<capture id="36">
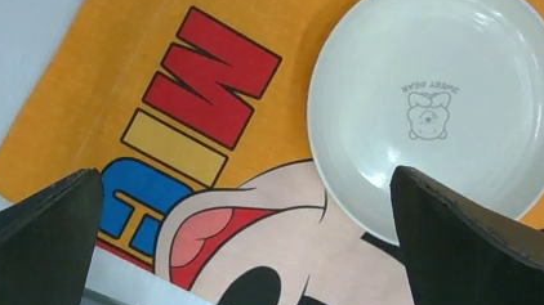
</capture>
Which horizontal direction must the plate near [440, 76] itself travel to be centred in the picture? left
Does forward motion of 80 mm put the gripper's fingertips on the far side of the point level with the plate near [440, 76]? No
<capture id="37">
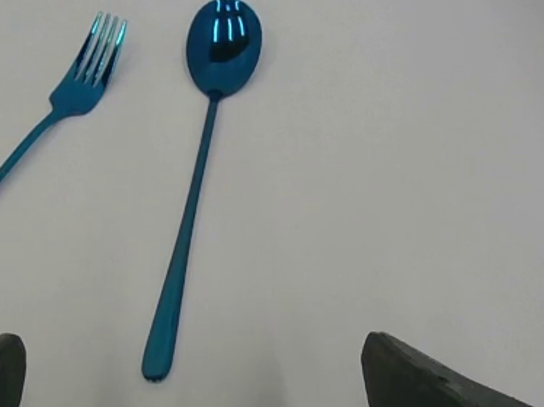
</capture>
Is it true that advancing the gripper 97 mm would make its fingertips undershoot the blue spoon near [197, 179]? Yes
